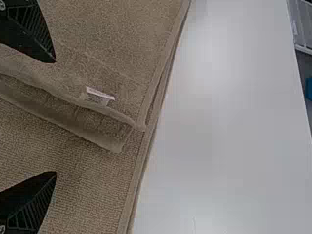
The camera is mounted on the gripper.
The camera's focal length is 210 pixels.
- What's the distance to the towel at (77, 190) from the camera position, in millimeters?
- 196mm
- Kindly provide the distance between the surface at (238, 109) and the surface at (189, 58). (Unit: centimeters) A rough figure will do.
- 10cm
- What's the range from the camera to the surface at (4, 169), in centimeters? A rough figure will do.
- 18cm
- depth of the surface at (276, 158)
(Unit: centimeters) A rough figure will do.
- 32cm
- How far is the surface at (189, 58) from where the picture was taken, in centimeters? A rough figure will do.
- 30cm
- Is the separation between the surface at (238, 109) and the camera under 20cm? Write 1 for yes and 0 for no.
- 0
